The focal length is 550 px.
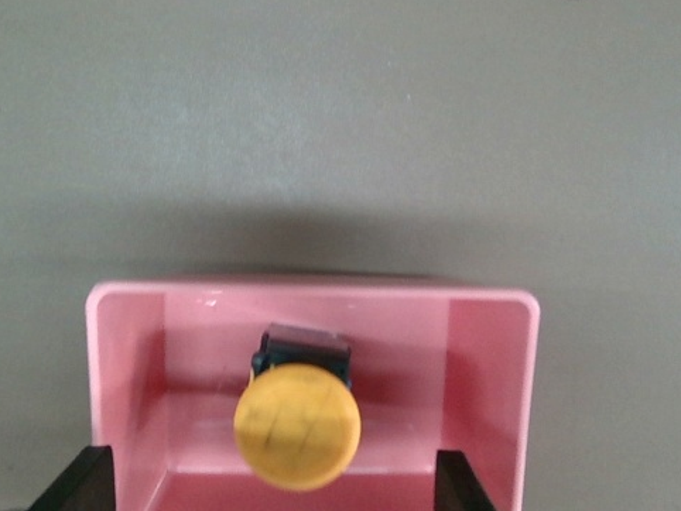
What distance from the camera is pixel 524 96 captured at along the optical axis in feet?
0.79

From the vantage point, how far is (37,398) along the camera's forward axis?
23.4 cm

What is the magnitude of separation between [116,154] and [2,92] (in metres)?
0.05

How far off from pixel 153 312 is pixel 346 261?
8.4 cm

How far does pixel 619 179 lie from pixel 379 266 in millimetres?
115

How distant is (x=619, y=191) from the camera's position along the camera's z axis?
9.89 inches

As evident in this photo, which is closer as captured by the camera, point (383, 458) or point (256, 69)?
point (256, 69)

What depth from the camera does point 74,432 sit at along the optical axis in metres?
0.24

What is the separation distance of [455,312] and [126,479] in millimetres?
147

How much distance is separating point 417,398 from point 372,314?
0.05 m

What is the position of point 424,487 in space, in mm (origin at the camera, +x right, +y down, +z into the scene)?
(38, 106, 248)

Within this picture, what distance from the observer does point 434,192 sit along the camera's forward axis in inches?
9.54

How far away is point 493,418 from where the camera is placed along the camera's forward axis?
207mm

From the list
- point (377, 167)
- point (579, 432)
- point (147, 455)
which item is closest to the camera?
point (147, 455)

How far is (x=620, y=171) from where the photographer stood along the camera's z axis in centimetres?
25.0

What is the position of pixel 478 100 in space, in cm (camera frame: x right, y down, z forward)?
(5.9, -6.7, 24.0)

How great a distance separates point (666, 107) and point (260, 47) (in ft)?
0.59

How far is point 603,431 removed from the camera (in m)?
0.26

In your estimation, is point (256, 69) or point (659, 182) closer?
point (256, 69)

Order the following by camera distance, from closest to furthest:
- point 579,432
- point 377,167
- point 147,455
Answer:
point 147,455
point 377,167
point 579,432

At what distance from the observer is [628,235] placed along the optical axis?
25.4 cm

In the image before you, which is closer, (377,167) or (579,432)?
(377,167)

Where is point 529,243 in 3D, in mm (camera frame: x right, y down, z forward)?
(85, -5, 249)
